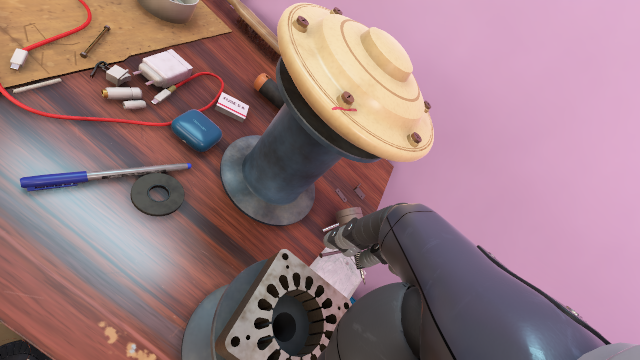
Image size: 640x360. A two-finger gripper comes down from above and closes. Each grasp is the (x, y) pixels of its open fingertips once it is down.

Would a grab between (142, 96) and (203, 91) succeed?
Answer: No

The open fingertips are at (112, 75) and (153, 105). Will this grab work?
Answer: No

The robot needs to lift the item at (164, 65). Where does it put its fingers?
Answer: [[136, 60], [181, 89]]

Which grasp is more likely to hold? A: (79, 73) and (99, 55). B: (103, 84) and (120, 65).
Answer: B

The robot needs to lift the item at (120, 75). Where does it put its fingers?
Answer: [[101, 84], [121, 65]]

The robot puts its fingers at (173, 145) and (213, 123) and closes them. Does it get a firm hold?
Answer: Yes

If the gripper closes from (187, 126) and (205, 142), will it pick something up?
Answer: No

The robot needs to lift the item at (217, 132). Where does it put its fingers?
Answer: [[173, 114], [218, 153]]

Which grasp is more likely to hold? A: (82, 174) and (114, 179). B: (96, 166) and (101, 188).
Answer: B

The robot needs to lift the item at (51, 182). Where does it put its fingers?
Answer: [[114, 161], [119, 213]]

